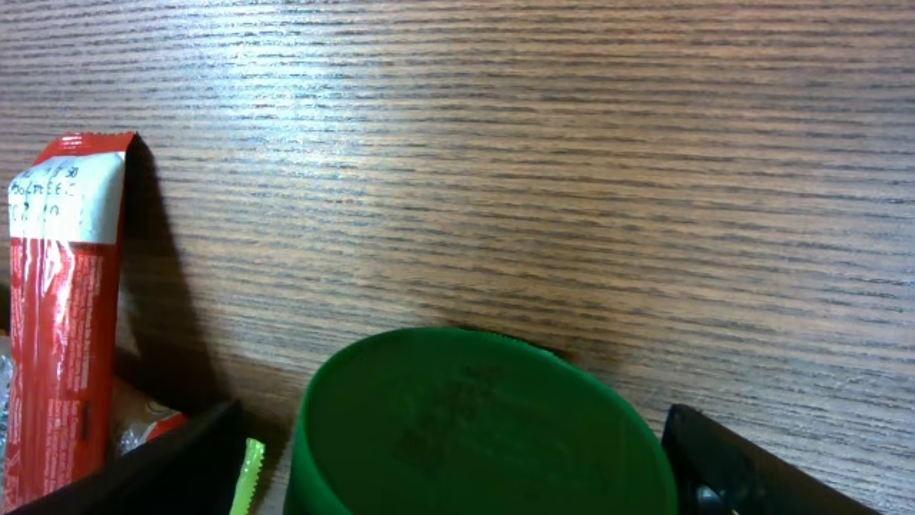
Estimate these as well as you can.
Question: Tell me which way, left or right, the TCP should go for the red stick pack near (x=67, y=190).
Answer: left

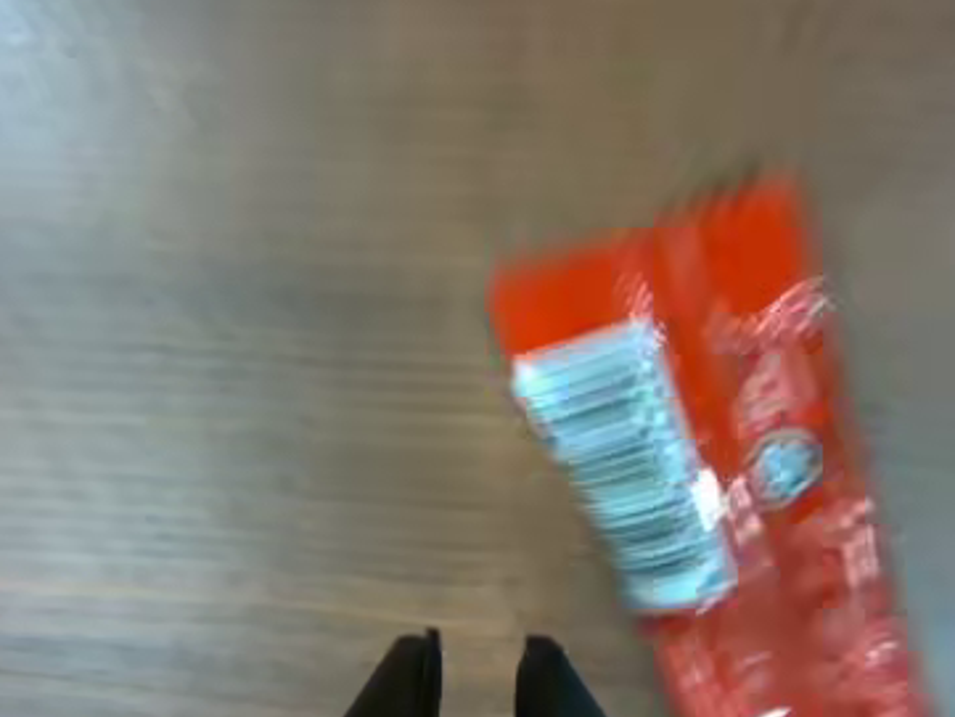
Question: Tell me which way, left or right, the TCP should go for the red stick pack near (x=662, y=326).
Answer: right

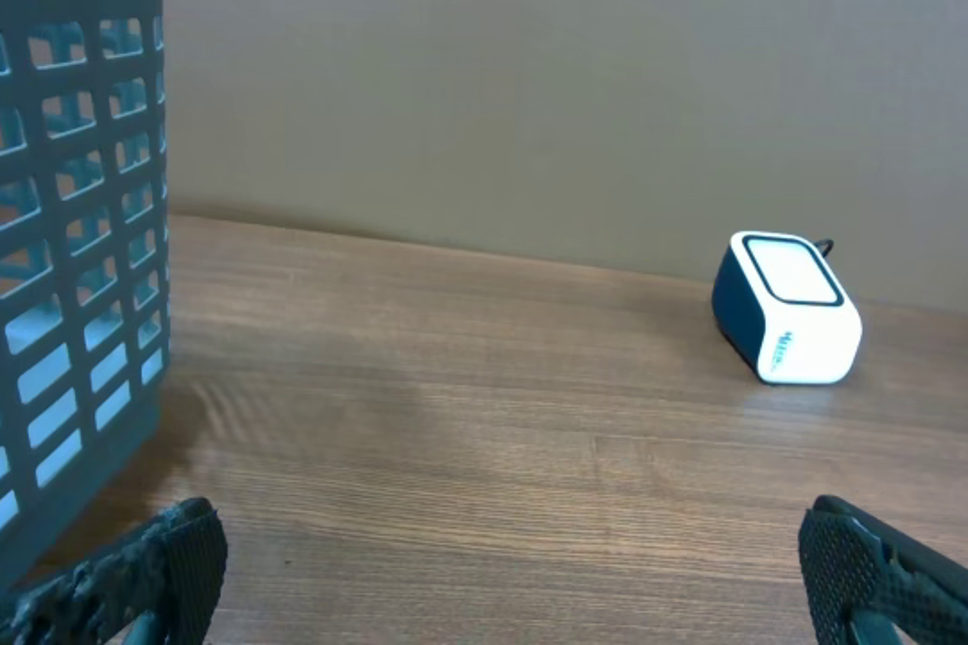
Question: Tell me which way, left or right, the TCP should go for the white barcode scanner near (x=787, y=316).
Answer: right

